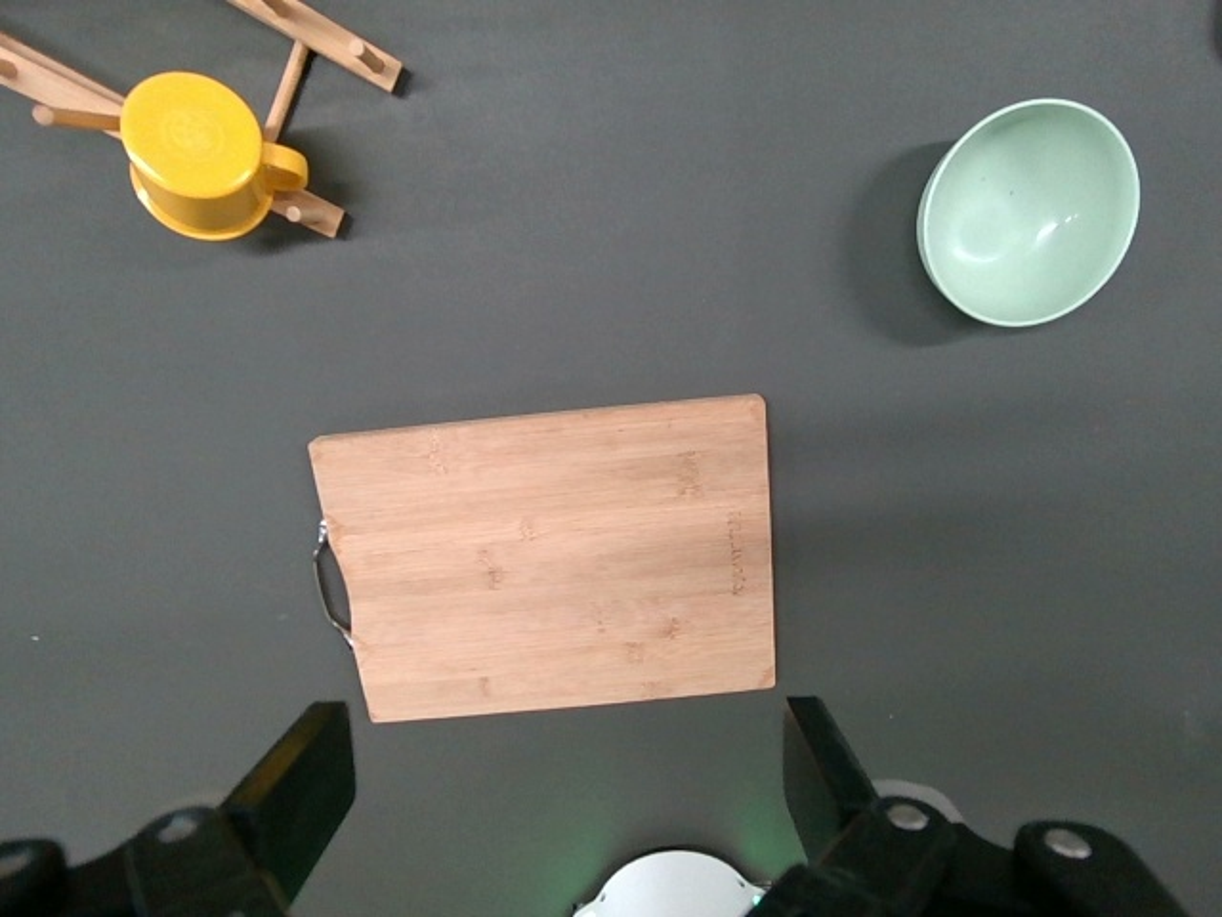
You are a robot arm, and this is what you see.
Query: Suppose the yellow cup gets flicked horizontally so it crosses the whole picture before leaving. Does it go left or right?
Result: right
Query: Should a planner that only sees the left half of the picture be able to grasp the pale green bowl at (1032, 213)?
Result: no
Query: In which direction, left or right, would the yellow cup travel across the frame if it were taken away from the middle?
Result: left
